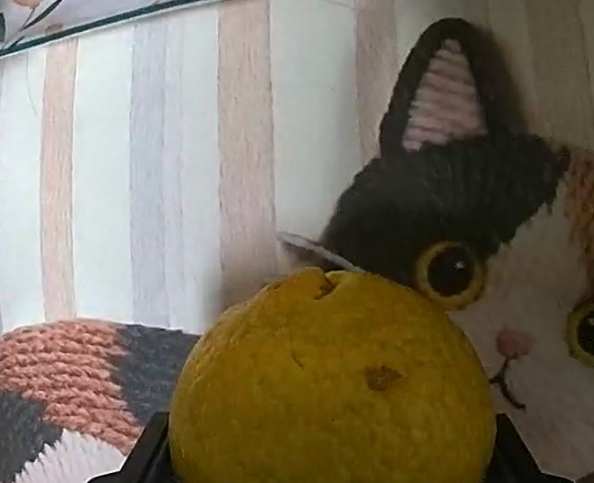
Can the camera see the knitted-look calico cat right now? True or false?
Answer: true
